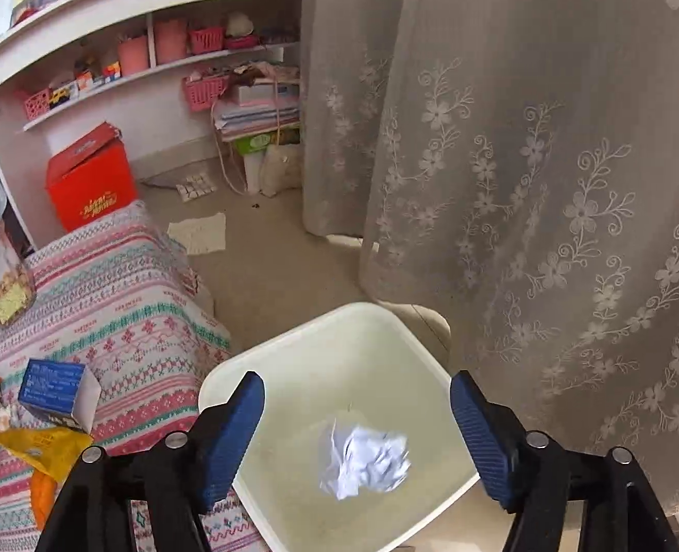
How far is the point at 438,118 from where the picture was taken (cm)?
36.4 cm from the camera.
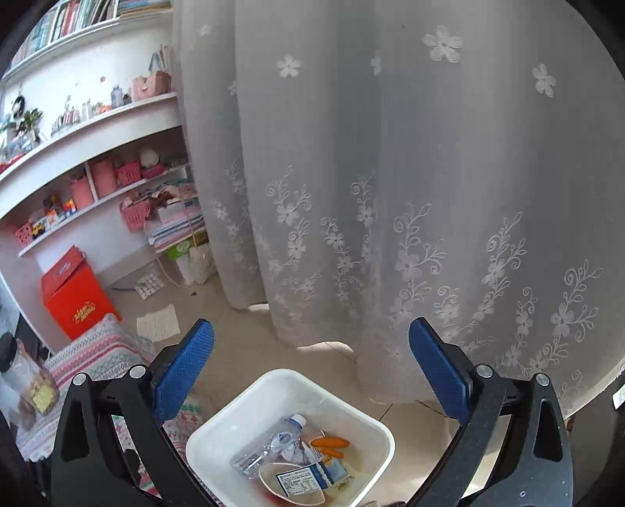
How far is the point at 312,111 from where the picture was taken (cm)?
31.4 cm from the camera.
